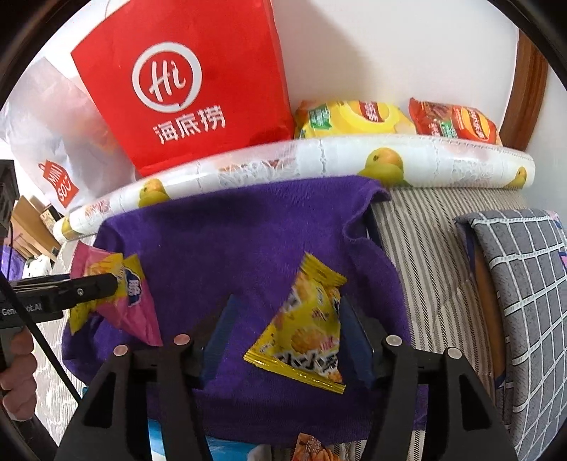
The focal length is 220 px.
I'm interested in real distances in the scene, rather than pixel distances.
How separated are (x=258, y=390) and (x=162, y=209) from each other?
0.680 ft

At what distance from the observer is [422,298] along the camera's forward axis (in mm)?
159

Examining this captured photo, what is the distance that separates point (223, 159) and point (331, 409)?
232mm

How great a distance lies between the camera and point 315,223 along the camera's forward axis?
0.196m

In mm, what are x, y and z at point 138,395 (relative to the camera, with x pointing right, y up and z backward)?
(-54, -56, -51)

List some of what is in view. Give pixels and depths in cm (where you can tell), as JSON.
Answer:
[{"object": "grey checked cushion", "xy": [525, 284]}, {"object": "small yellow snack packet", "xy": [308, 326], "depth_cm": 11.0}]

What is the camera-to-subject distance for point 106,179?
0.239 meters

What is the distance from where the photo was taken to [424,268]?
6.83 inches

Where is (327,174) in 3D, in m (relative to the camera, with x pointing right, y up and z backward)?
(0.037, 0.063, -0.196)

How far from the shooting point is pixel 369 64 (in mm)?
228

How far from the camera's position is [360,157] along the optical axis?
18.6 cm

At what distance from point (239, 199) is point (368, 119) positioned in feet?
0.620

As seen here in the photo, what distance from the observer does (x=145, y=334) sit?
0.155 metres

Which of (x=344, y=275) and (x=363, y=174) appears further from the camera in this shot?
(x=363, y=174)

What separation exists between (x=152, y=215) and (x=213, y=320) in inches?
7.68

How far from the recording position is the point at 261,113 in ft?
0.658

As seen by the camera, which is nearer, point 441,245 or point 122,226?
point 441,245

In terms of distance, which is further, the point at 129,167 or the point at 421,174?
the point at 129,167
